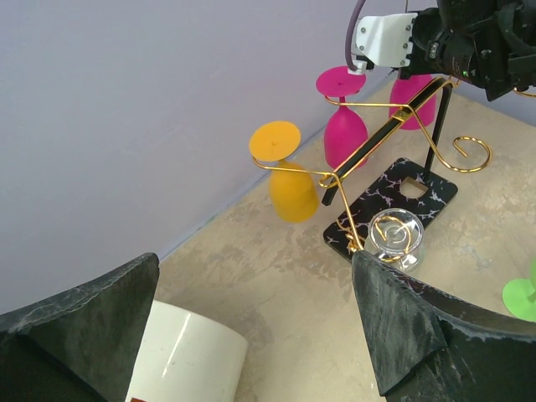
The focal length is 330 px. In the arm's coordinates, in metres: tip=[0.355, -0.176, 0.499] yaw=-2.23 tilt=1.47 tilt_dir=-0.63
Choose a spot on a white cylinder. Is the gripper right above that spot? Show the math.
White cylinder: at (190, 356)
Where the gripper would land: (331, 391)
Offset right in the image ~ -0.150 m
Offset up in the image ~ 0.016 m
Image right, in the arm's axes = (cos(yaw), sin(yaw)) = (cos(-2.23), sin(-2.23)) = (-0.612, -0.790)
Image up, in the arm's axes = (-sin(yaw), cos(yaw)) = (0.790, -0.612)
Move = offset right * image right + offset up * image up = -0.150 * (-0.612, -0.790) + 0.016 * (0.790, -0.612) = (0.104, 0.109) m
Target = tip + move = (0.355, -0.176) + (0.104, 0.109) = (0.459, -0.067) m
Distance to move = sqrt(0.104**2 + 0.109**2) = 0.151 m
Lined up (within 0.02 m)? 0.151 >= 0.02, so no
